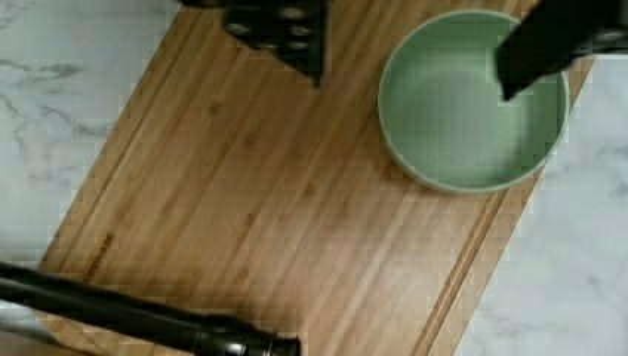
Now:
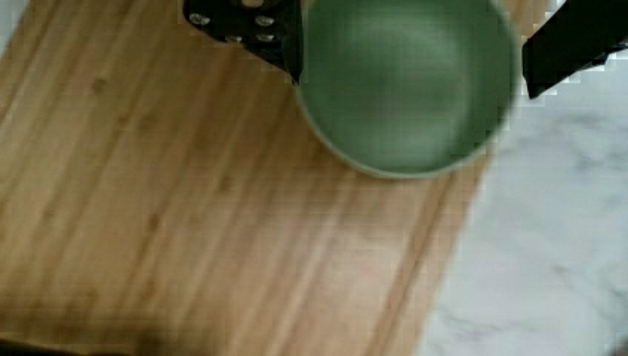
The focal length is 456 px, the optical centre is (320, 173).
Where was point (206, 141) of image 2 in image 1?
[295, 156]
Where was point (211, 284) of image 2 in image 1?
[293, 272]
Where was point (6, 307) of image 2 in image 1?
[130, 280]
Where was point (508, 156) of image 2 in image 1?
[551, 181]
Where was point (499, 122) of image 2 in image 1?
[543, 150]
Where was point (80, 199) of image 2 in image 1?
[194, 197]
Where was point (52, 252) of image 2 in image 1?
[170, 238]
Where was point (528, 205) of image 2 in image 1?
[567, 224]
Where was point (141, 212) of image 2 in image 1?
[241, 210]
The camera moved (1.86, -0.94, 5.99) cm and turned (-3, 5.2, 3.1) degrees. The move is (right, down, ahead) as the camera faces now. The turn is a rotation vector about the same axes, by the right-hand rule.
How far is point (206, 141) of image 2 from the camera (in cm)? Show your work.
Match in image 1: (295, 156)
Lens distortion: small
Corrected for the turn = (295, 156) rotated by (3, -5.2, -3.1) degrees = (251, 134)
Shift in x = 251 - 206 = 45 px
Pixels from centre = 251 - 320 = -69 px
Depth = (focal length * move right - pixels from centre * move ahead) / shift = (456 * 1.86 - (-69) * 5.99) / 45 = (848.16 - (-413.31)) / 45 = 1261.47 / 45 = 28.0 cm
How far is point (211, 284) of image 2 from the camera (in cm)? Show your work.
Match in image 1: (293, 272)
Lens distortion: small
Corrected for the turn = (293, 272) rotated by (3, -5.2, -3.1) degrees = (256, 250)
Shift in x = 256 - 211 = 45 px
Pixels from centre = 256 - 320 = -64 px
Depth = (focal length * move right - pixels from centre * move ahead) / shift = (456 * 1.86 - (-64) * 5.99) / 45 = (848.16 - (-383.36)) / 45 = 1231.52 / 45 = 27.4 cm
